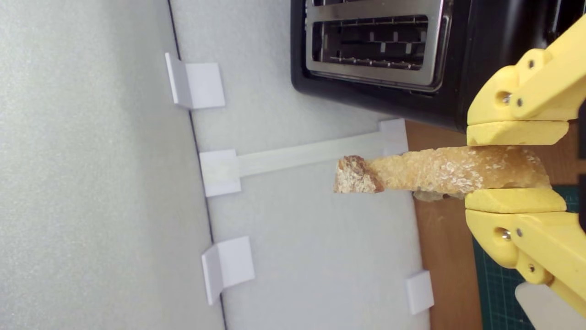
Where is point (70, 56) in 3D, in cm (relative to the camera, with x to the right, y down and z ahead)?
(-21.1, -11.4, 34.1)

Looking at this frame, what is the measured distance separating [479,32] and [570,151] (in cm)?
34.1

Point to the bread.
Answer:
[440, 172]

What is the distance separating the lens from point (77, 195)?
31.7 centimetres

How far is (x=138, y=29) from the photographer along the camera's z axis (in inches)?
17.21

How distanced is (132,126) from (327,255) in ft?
1.355

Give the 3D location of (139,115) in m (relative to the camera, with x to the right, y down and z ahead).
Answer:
(-0.169, -0.066, 0.405)

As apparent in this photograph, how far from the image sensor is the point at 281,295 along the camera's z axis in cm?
59.1

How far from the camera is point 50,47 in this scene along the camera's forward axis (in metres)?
0.325

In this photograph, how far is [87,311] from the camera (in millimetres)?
306

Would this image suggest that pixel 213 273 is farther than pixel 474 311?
No

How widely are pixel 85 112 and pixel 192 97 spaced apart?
0.195 m

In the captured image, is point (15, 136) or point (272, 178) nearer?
point (15, 136)

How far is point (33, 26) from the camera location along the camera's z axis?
31.4 centimetres

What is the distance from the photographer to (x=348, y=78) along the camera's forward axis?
17.57 inches

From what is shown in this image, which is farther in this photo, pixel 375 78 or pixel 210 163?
pixel 210 163

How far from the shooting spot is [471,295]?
66.9cm

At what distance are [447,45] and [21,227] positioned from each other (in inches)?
15.64
